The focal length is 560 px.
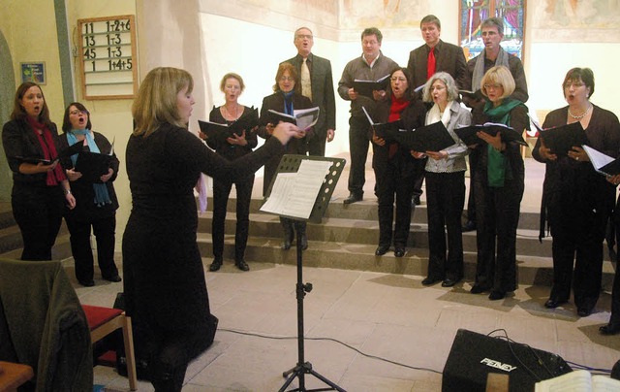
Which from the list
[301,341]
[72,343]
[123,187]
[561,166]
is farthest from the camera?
[123,187]

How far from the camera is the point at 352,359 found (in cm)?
332

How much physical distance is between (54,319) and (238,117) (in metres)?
3.01

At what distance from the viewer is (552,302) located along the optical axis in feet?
13.0

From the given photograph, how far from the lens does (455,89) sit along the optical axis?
4.26 m

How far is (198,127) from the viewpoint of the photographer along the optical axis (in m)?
6.48

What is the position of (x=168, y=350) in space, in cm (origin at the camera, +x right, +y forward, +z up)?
(-57, 227, -62)

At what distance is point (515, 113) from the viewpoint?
12.9 ft

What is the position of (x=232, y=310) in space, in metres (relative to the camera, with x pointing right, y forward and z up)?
(-0.58, 4.17, -0.85)

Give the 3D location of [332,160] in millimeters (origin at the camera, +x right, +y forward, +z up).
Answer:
(106, 2605, 164)

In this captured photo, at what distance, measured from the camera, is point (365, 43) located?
5.21 m

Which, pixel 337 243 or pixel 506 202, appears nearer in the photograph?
pixel 506 202

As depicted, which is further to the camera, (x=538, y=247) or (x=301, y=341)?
(x=538, y=247)

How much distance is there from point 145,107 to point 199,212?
3.83m

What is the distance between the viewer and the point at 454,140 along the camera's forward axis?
4.08m

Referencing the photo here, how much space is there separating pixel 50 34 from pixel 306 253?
339cm

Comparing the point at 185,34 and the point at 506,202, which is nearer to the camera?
the point at 506,202

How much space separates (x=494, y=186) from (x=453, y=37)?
261 inches

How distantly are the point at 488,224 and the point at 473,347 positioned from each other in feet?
4.79

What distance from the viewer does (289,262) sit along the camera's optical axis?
5211 millimetres

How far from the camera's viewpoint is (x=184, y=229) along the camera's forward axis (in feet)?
7.51

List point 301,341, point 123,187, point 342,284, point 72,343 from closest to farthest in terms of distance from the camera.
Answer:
1. point 72,343
2. point 301,341
3. point 342,284
4. point 123,187

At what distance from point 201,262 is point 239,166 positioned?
1.64 feet
